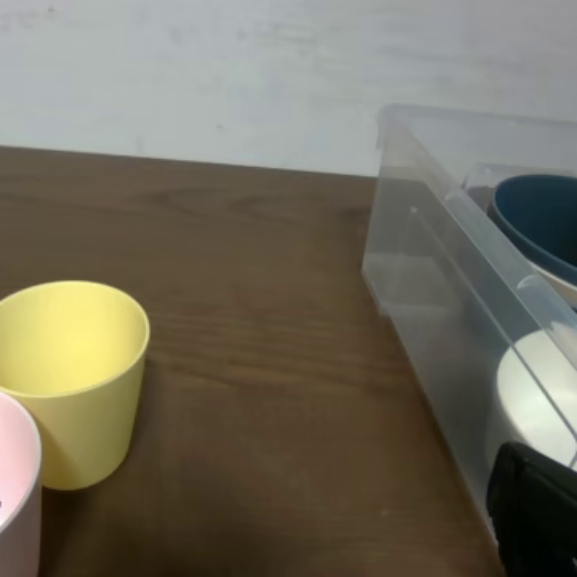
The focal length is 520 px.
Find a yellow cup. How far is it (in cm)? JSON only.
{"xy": [61, 337], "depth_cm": 27.4}
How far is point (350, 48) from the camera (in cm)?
53.8
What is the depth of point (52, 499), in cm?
25.8
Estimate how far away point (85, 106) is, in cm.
56.7
